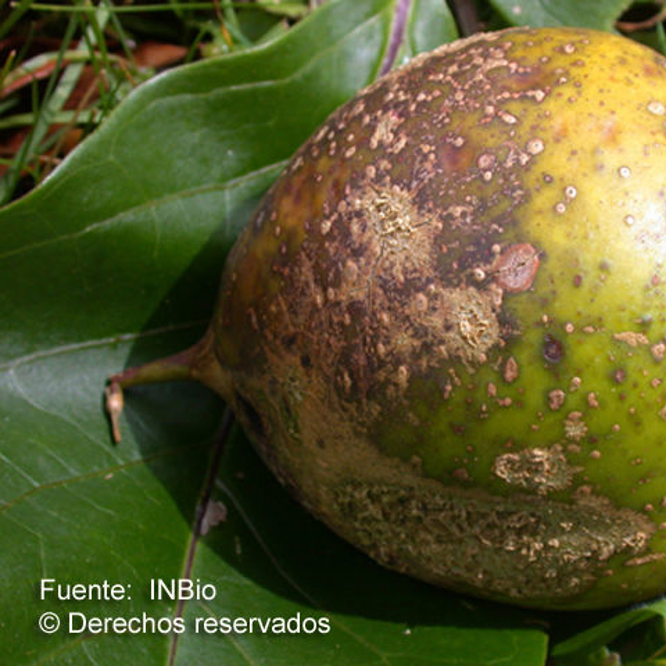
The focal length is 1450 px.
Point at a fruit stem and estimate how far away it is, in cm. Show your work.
Pixel: (163, 372)
Opposite edges: (106, 403), (212, 354)
Span in pixels = √((212 − 106)² + (403 − 354)²) = 117 px
Real span ≈ 1.7 cm
Depth = focal length × real span ÷ span in pixels = 1450 × 1.7 ÷ 117 = 21.1 cm
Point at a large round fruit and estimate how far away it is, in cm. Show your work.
Pixel: (511, 323)
Opposite edges: (428, 57), (594, 607)
Span in pixels = √((594 − 428)² + (607 − 57)²) = 575 px
Real span ≈ 7.2 cm
Depth = focal length × real span ÷ span in pixels = 1450 × 7.2 ÷ 575 = 18.2 cm
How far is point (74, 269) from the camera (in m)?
0.21
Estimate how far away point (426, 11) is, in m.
0.23
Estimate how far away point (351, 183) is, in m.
0.18
